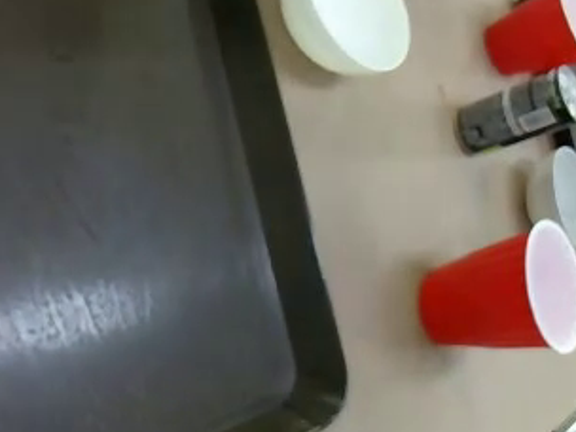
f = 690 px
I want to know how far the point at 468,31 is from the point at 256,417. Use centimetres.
45.0 cm or so.
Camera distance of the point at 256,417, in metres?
Around 0.405 m.
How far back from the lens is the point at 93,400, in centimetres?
33.6 cm or so.
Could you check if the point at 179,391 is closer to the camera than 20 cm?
No
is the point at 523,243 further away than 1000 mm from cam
No
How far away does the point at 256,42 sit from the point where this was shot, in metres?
About 0.423 m from the camera.
